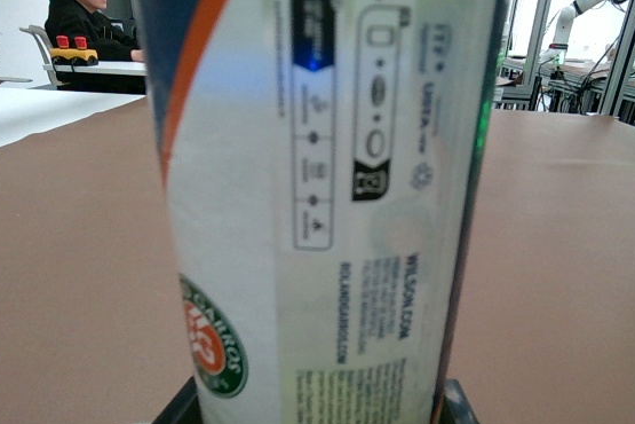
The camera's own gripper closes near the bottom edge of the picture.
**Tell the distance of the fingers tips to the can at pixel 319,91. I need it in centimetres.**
around 12.9 cm

